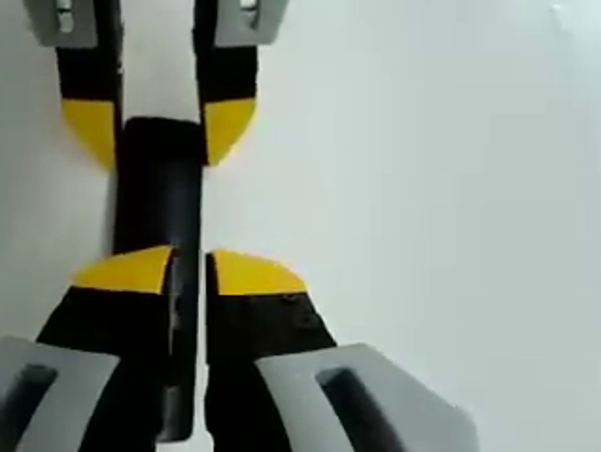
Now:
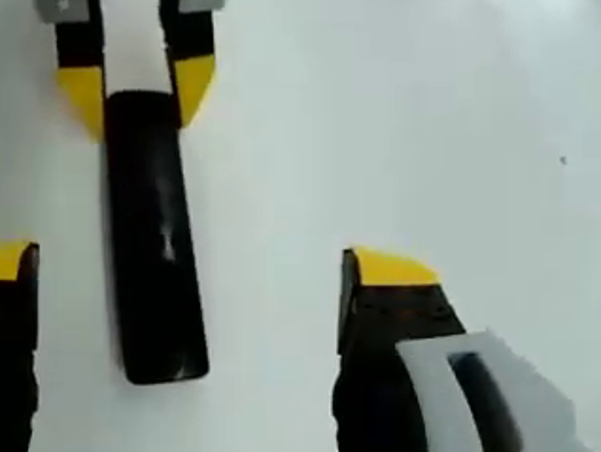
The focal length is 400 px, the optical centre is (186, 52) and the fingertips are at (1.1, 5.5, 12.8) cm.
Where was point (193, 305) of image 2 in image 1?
[187, 371]
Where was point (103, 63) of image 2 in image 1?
[118, 89]
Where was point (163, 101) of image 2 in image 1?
[188, 132]
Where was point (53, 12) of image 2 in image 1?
[53, 33]
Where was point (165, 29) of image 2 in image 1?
[197, 56]
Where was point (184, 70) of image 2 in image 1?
[214, 112]
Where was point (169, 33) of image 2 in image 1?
[200, 64]
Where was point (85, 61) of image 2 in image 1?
[92, 94]
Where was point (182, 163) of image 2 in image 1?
[202, 205]
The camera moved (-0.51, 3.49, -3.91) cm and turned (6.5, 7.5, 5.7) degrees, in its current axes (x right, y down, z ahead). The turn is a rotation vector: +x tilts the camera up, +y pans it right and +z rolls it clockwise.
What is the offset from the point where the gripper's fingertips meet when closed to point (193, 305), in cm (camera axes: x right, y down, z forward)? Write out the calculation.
Match in image 1: (187, 371)
Lens distortion: too large to triangulate
Estimated depth ≈ 14.9 cm
Right of the camera ≈ 0.3 cm
Down from the camera ≈ 11.0 cm
Offset = (right, down, depth) - fingertips = (0.3, 11.0, 14.9) - (1.1, 5.5, 12.8) = (-0.8, 5.5, 2.1) cm
Between the fingers? no
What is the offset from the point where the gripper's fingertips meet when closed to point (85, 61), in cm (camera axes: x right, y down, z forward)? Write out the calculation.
Match in image 1: (92, 94)
Lens distortion: small
With the camera's turn undone = (92, 94) rotated by (-6.5, -7.5, -5.7) degrees = (39, 156)
Parallax in y = 156 - 61 = 95 px
Pixels from centre = 156 - 52 = 104 px
Depth = (focal length * move down - pixels from centre * move ahead) / parallax = (400 * 3.49 - 104 * (-3.91)) / 95 = (1396 - (-406.64)) / 95 = 1802.64 / 95 = 19.0 cm
Right of the camera = (x - centre x) * depth / focal length = (85 - 186) * 19.0 / 400 = -4.8 cm
Down from the camera = (y - centre y) * depth / focal length = (61 - 52) * 19.0 / 400 = 0.4 cm
Offset = (right, down, depth) - fingertips = (-4.8, 0.4, 19.0) - (1.1, 5.5, 12.8) = (-5.9, -5.1, 6.2) cm
Between the fingers? no
